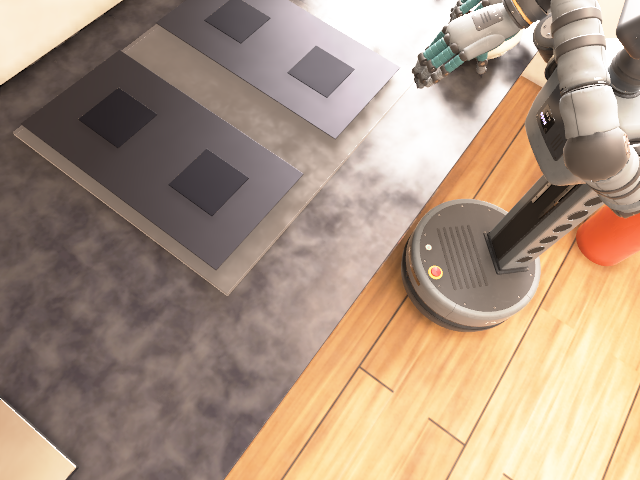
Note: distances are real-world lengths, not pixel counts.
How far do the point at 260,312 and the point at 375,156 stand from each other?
376mm

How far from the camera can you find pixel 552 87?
39.40 inches

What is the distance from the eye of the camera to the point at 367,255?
0.853 meters

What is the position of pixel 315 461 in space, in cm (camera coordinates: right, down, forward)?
(-1.4, 69.2, 152.9)

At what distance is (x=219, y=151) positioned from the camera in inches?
35.28

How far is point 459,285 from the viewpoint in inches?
62.45

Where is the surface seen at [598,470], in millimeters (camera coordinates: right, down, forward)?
(907, 751, 1596)

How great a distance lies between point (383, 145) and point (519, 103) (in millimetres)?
1572

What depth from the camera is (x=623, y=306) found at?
1855mm

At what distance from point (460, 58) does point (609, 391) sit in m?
1.483

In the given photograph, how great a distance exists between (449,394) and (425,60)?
47.78 inches

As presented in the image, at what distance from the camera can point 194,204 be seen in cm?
84.6

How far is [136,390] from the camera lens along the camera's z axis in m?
0.724

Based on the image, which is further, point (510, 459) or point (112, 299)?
point (510, 459)

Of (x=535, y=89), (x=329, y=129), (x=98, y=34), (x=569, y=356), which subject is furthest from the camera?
(x=535, y=89)

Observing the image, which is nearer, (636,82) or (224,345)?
(224,345)

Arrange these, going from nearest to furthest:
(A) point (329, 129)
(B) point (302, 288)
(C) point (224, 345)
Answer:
(C) point (224, 345)
(B) point (302, 288)
(A) point (329, 129)

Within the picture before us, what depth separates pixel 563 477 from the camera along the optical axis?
157.7cm

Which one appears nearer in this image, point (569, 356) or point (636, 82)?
point (636, 82)

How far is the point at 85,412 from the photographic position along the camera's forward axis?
2.315 feet

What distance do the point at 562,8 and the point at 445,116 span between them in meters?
0.350

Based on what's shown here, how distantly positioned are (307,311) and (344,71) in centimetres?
51.0

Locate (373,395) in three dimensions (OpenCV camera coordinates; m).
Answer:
(0.178, 0.518, 1.631)
